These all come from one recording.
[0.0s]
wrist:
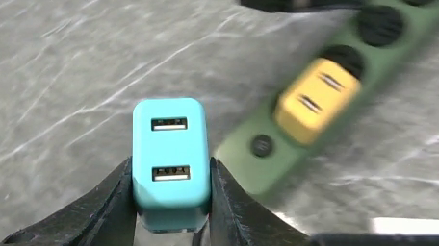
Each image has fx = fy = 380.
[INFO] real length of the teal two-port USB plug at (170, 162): 4.8 cm.
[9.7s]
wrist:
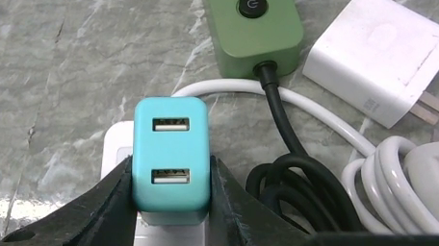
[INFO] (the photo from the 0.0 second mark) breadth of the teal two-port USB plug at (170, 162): 2.5 cm.
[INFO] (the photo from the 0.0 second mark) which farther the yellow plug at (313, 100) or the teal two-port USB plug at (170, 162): The yellow plug.
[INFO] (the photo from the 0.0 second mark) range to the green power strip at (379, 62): 25.5 cm.
